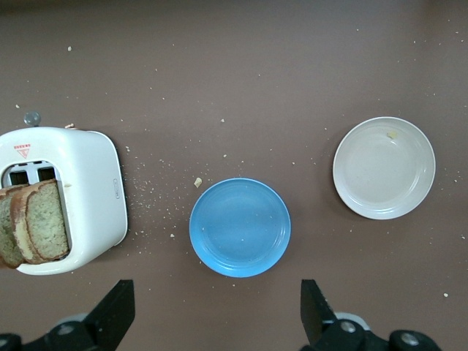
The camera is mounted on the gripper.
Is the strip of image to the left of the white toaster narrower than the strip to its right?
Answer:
yes
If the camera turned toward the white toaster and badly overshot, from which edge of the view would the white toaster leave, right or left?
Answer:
right
